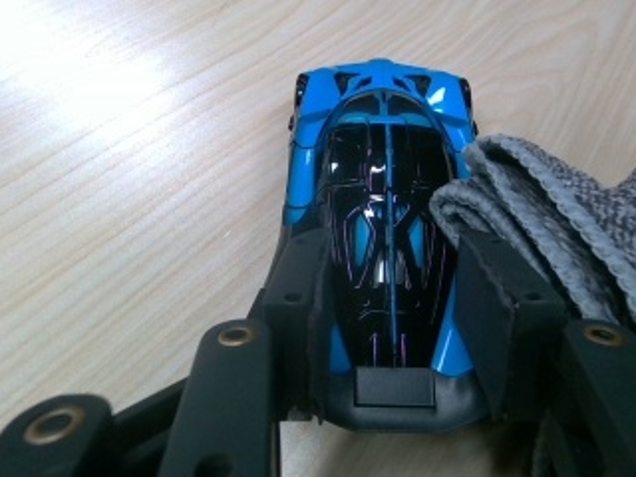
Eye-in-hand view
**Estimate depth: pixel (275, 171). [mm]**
Approximately 173mm

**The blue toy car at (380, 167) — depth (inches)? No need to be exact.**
Approximately 4in

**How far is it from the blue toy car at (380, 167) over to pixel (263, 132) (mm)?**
Approximately 90mm

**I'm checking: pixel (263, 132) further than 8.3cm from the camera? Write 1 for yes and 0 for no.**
1

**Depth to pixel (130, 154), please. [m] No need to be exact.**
Approximately 0.18m

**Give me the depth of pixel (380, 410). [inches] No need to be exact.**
Approximately 3in

